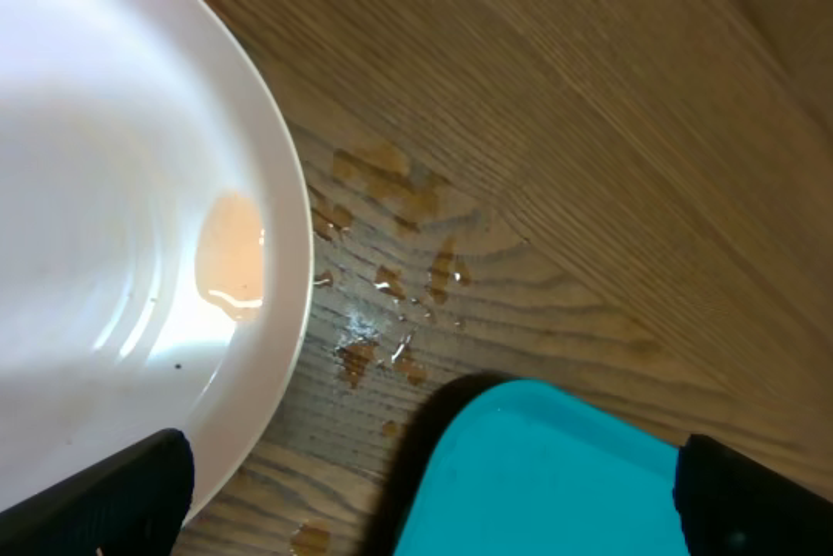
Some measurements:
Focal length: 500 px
The physical length of the pale orange puddle comes to roughly 4.0 centimetres.
The top plate lies at roughly 14.4 centimetres from the camera.
